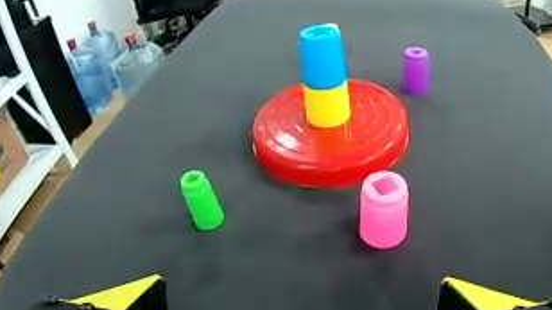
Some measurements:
- Excluding the object nearer the right edge of the view, which one remains, the green cylinder seen at (198, 190) or the purple cylinder seen at (416, 58)?
= the green cylinder
- If each object's y is its pixel distance from the top edge of the image, which is farther from zero, the purple cylinder seen at (416, 58) or the green cylinder seen at (198, 190)?
= the green cylinder
- If this image were projected onto a thin screen and watched from in front of the screen, would the purple cylinder seen at (416, 58) appear to the left or right of the green cylinder seen at (198, 190)?
= right
- Which direction, right or left, would a camera pan that heads toward the pink cylinder seen at (384, 196)?
= right
- Imagine arms parked at each side of the frame. Which arm, right or left, would need to stretch more to reach the pink cylinder seen at (384, 196)?
= left
- Would a depth camera at this viewpoint give the purple cylinder seen at (416, 58) a greater depth reading than the pink cylinder seen at (384, 196)?
= yes
